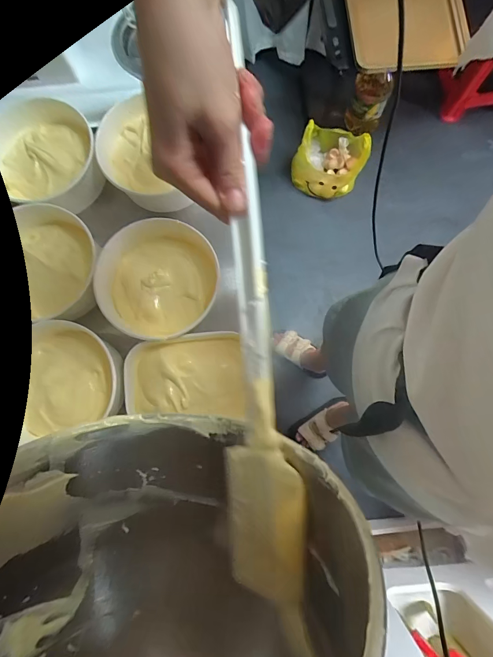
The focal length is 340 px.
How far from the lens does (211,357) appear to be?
45.0cm

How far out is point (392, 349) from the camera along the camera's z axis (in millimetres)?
339

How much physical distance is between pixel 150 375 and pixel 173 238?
19.5 cm

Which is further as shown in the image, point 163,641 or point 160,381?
point 160,381

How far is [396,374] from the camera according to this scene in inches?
13.01

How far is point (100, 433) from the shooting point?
26.4 centimetres

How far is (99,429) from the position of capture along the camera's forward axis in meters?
0.263

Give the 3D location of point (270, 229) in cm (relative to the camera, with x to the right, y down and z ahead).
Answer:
(8.8, -35.7, 121.5)

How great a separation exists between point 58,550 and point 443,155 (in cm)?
150.7

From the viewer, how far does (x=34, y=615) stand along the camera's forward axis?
24.8 cm

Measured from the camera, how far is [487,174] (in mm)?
1253

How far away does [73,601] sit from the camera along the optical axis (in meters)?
0.268

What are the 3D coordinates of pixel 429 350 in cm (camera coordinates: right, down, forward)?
(14.6, 1.7, 26.7)

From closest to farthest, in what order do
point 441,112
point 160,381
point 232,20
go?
point 232,20
point 160,381
point 441,112

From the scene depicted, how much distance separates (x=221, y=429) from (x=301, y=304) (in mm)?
1041

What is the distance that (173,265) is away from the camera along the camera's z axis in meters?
0.464

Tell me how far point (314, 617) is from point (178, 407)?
25.7 centimetres

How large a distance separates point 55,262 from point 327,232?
3.336 ft

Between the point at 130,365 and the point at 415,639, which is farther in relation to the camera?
the point at 415,639

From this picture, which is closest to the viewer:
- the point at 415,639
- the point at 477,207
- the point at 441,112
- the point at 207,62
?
the point at 207,62

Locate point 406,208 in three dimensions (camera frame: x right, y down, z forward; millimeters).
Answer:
(609, -459, 1271)

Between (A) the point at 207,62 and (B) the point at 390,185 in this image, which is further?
(B) the point at 390,185

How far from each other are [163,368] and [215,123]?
308 millimetres
